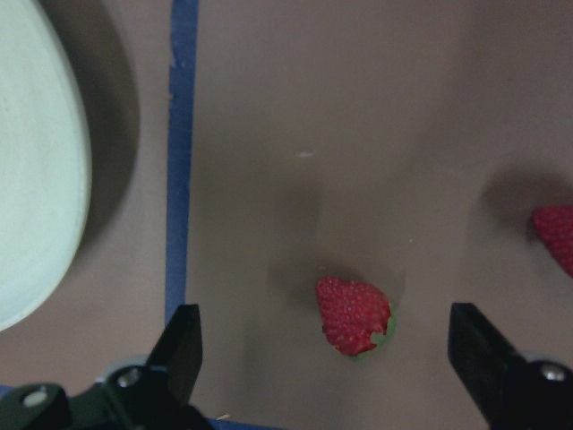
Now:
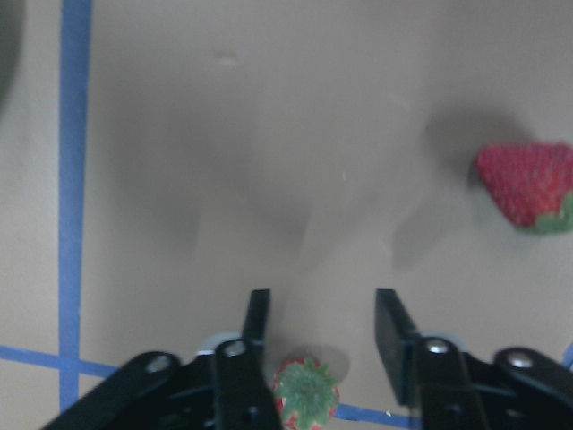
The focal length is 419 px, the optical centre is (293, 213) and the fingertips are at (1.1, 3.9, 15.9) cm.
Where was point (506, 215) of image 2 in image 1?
[565, 270]
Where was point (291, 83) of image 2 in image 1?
[360, 166]
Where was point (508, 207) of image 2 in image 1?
[567, 263]
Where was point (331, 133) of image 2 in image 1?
[397, 204]
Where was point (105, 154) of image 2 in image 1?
[204, 238]
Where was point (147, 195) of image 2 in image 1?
[238, 270]
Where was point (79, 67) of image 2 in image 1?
[183, 168]
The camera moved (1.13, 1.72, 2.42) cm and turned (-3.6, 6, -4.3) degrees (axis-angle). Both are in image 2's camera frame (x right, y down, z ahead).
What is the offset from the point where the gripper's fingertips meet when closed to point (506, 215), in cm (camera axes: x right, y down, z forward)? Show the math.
Same point in image 1: (565, 270)
Lens distortion: small
Without the rotation = (565, 270) rotated by (3.6, -6, 4.3) degrees = (501, 258)
Disparity in y = 258 − 215 = 43 px
Pixels from centre = 258 − 213 = 45 px
Depth = (focal length × move down − pixels from centre × move ahead) / disparity = (419 × 1.72 − 45 × 2.42) / 43 = (720.68 − 108.9) / 43 = 611.78 / 43 = 14.2 cm
Right of the camera = (x − centre x) × depth / focal length = (506 − 293) × 14.2 / 419 = 7.2 cm
Down from the camera = (y − centre y) × depth / focal length = (215 − 213) × 14.2 / 419 = 0.1 cm
From the fingertips = (right, down, depth) − fingertips = (7.2, 0.1, 14.2) − (1.1, 3.9, 15.9) = (6.1, -3.8, -1.7) cm
Between the fingers? no
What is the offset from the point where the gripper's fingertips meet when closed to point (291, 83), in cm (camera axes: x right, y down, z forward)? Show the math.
Same point in image 1: (360, 166)
Lens distortion: small
Without the rotation = (360, 166) rotated by (3.6, -6, 4.3) degrees = (320, 143)
Disparity in y = 143 − 83 = 60 px
Pixels from centre = 143 − 213 = -70 px
Depth = (focal length × move down − pixels from centre × move ahead) / disparity = (419 × 1.72 − (-70) × 2.42) / 60 = (720.68 − (-169.4)) / 60 = 890.08 / 60 = 14.8 cm
Right of the camera = (x − centre x) × depth / focal length = (291 − 293) × 14.8 / 419 = -0.1 cm
Down from the camera = (y − centre y) × depth / focal length = (83 − 213) × 14.8 / 419 = -4.6 cm
From the fingertips = (right, down, depth) − fingertips = (-0.1, -4.6, 14.8) − (1.1, 3.9, 15.9) = (-1.2, -8.5, -1.1) cm
Between the fingers? no
